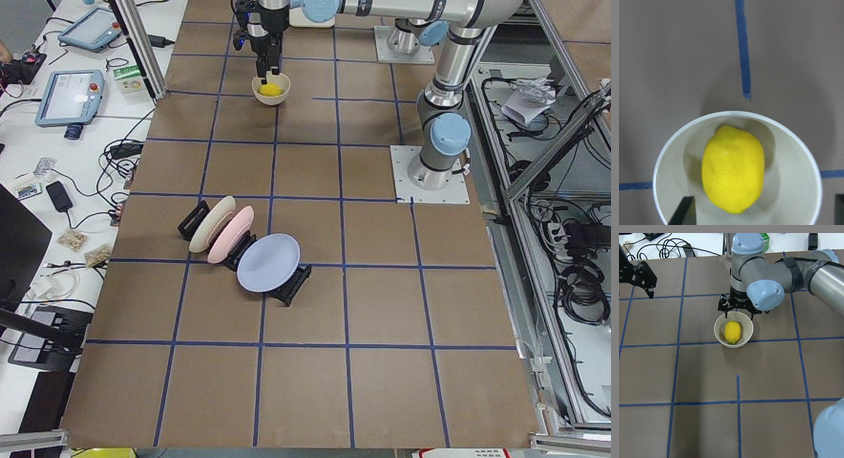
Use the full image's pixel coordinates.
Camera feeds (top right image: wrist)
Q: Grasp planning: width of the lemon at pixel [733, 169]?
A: roughly 2.4 in
